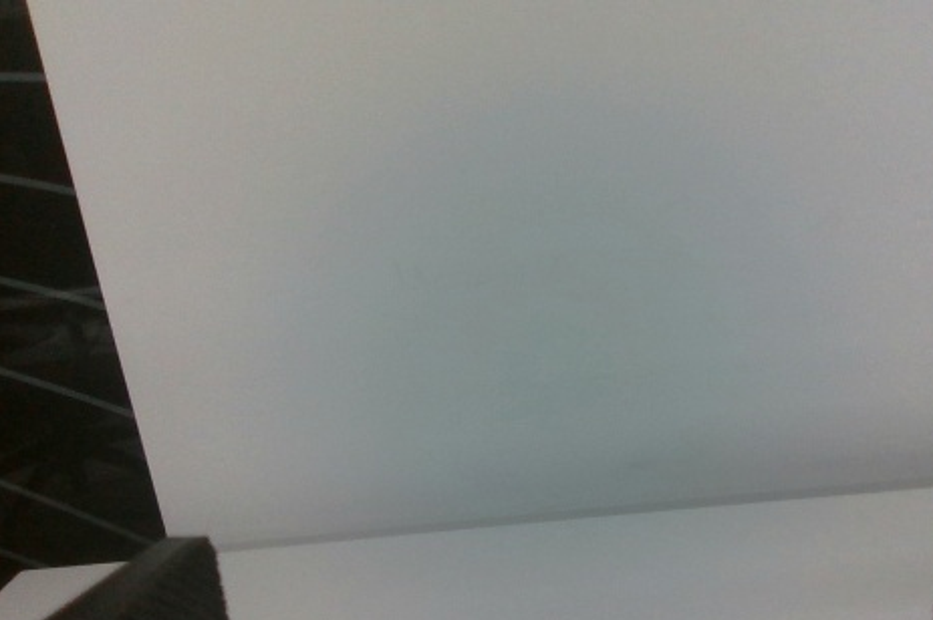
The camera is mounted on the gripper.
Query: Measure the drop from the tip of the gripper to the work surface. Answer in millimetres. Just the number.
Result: 237
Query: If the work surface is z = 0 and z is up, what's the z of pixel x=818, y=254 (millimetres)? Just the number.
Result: 155
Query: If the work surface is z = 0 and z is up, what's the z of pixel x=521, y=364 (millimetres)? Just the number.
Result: 99
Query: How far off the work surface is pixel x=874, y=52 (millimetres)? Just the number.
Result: 280
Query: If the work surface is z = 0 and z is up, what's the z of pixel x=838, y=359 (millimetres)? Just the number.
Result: 77
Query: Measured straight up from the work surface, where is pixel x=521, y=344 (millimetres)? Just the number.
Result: 114
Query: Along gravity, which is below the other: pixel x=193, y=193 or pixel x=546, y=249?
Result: pixel x=546, y=249
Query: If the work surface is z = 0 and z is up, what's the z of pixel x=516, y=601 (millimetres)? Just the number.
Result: 0
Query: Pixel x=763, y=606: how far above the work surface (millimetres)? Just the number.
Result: 0
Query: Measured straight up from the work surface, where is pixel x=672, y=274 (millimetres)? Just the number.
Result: 152
